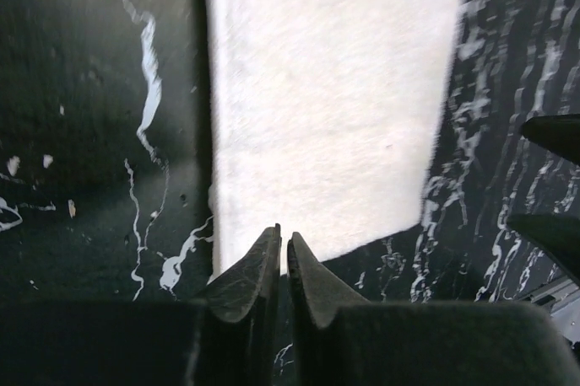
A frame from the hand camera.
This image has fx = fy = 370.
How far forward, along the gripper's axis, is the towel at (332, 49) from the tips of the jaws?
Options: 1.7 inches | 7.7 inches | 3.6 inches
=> 3.6 inches
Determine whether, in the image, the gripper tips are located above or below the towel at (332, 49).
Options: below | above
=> below
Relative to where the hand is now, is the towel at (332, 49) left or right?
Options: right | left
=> right
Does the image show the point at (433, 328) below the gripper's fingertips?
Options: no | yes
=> yes
